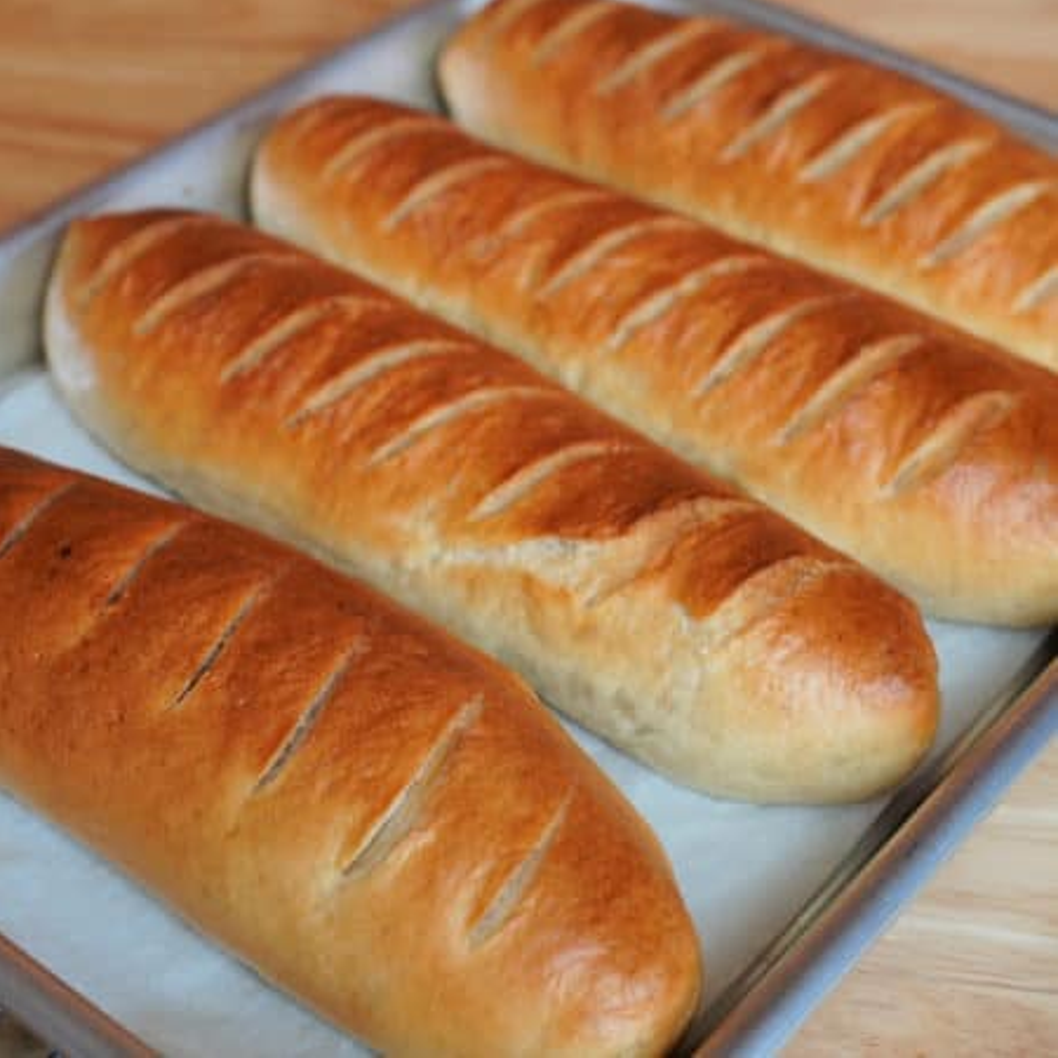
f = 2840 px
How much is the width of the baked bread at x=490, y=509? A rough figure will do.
68 mm
